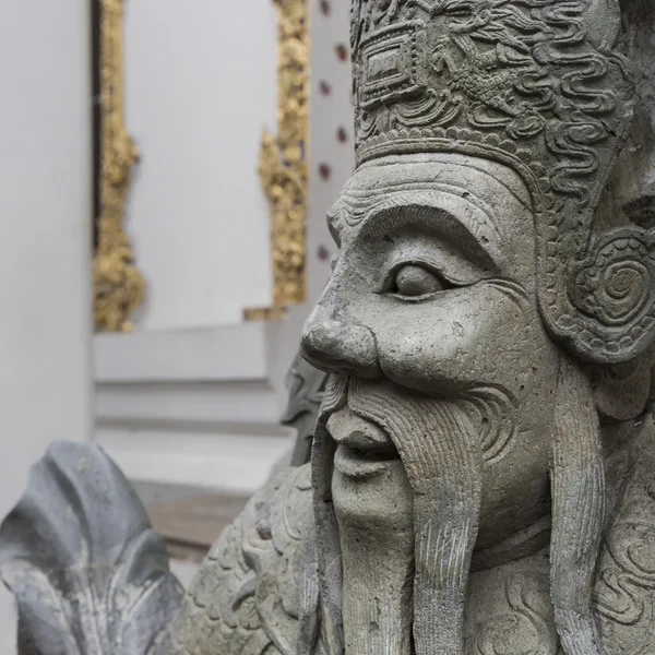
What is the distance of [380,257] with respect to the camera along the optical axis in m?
0.81

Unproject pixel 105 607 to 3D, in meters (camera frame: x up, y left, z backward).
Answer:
(-0.36, 0.29, -1.19)

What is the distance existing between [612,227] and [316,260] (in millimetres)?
1841

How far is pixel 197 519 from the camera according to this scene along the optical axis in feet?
8.29

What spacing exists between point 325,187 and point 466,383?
180cm

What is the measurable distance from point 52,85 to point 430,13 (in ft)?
4.49

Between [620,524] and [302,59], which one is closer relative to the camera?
[620,524]

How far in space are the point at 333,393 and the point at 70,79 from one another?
4.58 feet

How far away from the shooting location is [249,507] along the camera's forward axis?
1106mm

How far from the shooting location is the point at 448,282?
2.57 ft

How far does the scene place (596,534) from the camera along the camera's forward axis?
2.60 feet

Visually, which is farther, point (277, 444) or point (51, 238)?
point (277, 444)

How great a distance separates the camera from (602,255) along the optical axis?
798mm

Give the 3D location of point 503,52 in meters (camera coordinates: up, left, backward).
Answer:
(0.23, -0.15, -0.76)

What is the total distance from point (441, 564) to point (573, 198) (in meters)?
0.33

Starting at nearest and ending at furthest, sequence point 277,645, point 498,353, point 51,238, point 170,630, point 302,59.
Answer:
point 498,353, point 277,645, point 170,630, point 51,238, point 302,59

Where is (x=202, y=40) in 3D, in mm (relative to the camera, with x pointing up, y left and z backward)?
(1012, 442, -3240)

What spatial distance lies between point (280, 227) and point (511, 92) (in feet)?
6.81

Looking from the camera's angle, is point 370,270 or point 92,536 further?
point 92,536

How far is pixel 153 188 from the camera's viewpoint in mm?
3566

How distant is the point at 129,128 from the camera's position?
370 cm

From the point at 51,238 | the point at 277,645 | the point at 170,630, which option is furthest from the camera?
the point at 51,238

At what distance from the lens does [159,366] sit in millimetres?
3330
